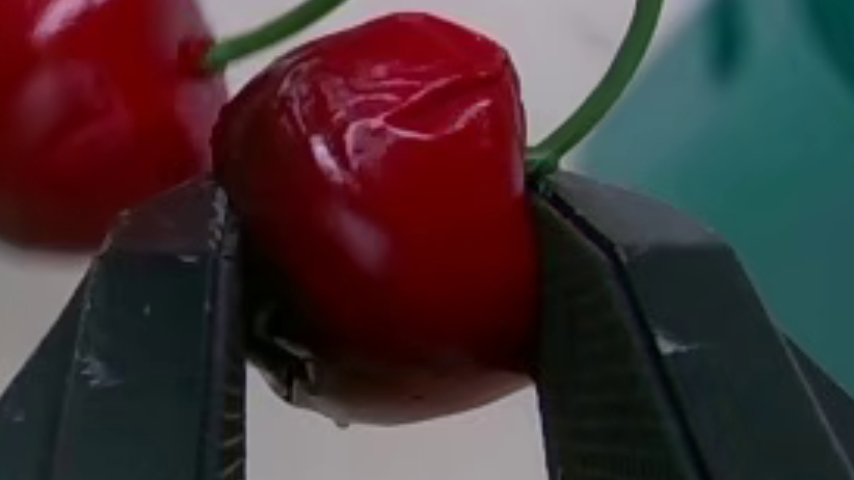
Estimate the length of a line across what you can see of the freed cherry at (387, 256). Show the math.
Real size ≈ 3.0 cm
Edge pixels: (350, 29), (415, 419)
Apparent size = sqrt((415 - 350)^2 + (419 - 29)^2) = 395 px
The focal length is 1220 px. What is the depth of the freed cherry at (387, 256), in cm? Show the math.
Distance from the camera = focal length * real size / apparent size = 1220 * 3.0 / 395 = 9.3 cm
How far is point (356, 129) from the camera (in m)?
0.09
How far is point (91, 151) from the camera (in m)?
0.10
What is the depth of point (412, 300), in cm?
8.6
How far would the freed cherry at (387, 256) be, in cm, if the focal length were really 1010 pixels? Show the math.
Distance from the camera = focal length * real size / apparent size = 1010 * 3.0 / 395 = 7.7 cm
